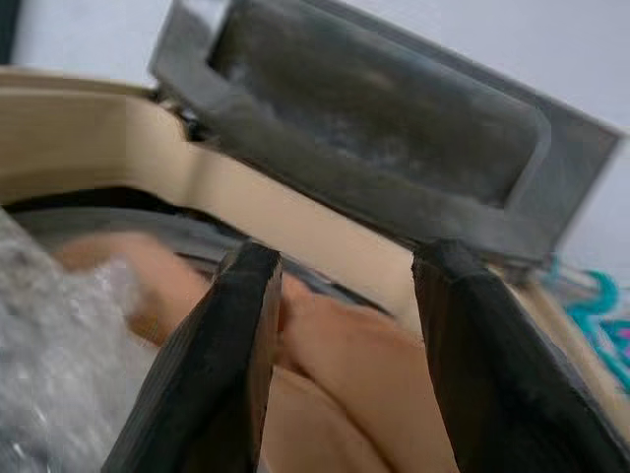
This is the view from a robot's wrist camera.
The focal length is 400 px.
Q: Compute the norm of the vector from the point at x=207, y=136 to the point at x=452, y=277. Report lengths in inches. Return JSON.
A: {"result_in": 15.7}
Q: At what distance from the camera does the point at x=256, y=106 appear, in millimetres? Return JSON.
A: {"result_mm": 418}
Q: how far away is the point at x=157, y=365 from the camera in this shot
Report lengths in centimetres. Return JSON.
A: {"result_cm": 6.1}
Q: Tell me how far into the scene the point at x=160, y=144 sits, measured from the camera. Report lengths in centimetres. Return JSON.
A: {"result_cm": 41.6}
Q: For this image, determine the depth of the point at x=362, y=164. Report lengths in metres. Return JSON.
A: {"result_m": 0.406}
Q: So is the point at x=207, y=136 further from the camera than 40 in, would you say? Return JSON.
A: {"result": false}
